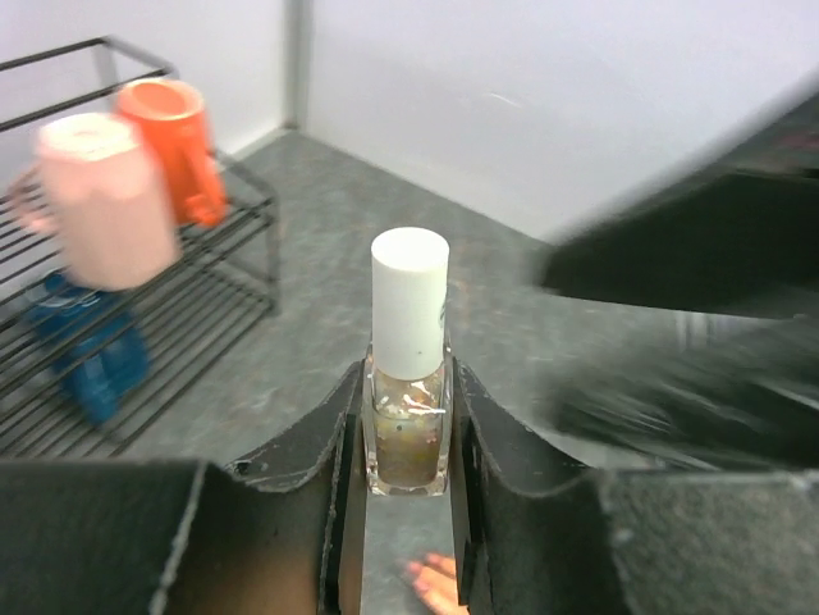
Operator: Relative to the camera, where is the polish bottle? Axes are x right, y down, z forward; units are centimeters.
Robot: (-0.2, 1.2, 10.7)
